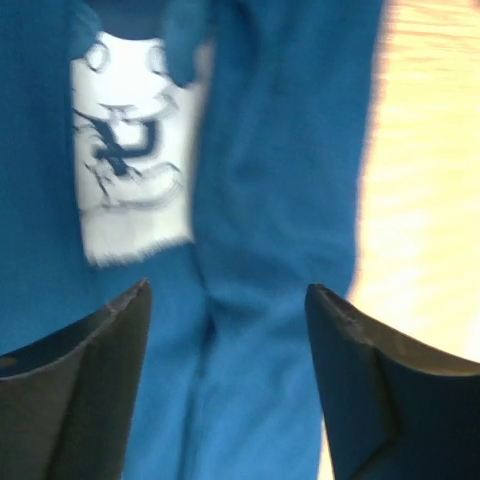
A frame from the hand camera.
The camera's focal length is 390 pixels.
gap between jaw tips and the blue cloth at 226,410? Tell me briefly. 110 mm, roughly.
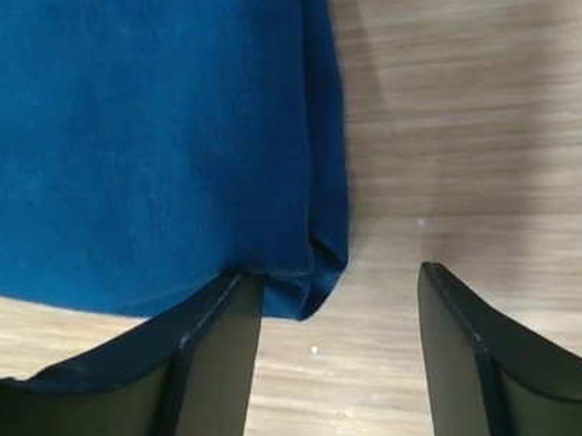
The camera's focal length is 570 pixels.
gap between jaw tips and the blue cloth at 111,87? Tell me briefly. 77 mm, roughly.
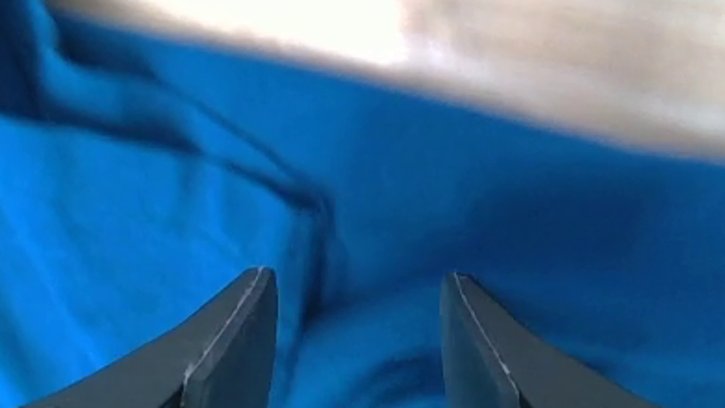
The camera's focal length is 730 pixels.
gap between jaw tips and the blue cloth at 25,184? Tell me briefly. 93 mm, roughly.
